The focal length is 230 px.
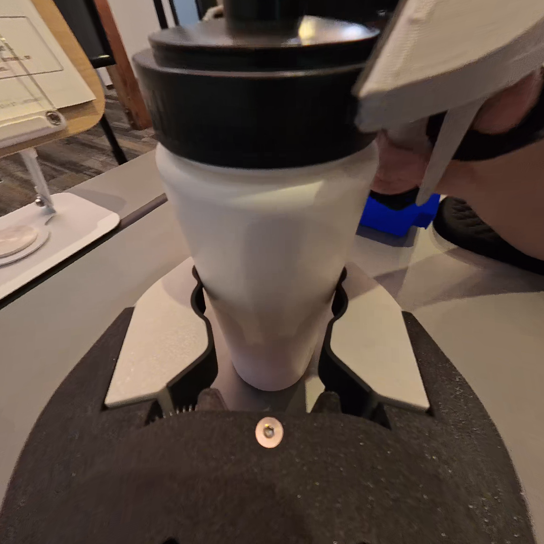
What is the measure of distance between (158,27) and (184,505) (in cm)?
594.0

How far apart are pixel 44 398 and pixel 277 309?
23.3cm

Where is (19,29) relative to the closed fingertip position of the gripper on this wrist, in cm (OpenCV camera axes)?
(-23.0, -21.4, 6.4)

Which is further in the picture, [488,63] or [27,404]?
[27,404]

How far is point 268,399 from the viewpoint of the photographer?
0.621ft

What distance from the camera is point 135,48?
3.675m

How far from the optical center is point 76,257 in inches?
11.65

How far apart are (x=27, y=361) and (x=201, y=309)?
0.227m

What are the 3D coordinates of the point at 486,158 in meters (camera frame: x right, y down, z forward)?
(0.080, -0.042, 0.085)

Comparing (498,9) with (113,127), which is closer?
(498,9)

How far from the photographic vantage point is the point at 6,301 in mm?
252

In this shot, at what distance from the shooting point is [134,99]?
7.662ft

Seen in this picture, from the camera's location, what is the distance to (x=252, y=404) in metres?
0.187

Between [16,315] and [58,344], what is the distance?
0.072 metres

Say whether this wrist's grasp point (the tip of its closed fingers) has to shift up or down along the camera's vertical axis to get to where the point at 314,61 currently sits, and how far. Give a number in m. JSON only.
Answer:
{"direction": "up", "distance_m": 0.030}

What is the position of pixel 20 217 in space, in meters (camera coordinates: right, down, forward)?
(-0.368, -0.079, 0.333)

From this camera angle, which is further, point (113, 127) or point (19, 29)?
point (113, 127)

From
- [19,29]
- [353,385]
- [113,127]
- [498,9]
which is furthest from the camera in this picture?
[113,127]

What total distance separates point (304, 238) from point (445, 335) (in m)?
0.241

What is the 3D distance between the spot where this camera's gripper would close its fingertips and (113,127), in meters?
3.465

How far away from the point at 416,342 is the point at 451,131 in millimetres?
63

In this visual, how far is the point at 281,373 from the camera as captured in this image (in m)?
0.147

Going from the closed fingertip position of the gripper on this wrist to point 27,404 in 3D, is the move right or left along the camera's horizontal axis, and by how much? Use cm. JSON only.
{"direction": "left", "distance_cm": 19.9}

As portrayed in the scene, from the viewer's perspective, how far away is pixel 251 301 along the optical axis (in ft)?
0.284

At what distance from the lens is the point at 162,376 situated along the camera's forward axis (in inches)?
2.50

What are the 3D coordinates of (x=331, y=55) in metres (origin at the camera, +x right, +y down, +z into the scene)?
(0.011, -0.040, 0.042)

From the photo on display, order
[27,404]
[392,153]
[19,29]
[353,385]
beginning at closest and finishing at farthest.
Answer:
1. [353,385]
2. [392,153]
3. [27,404]
4. [19,29]
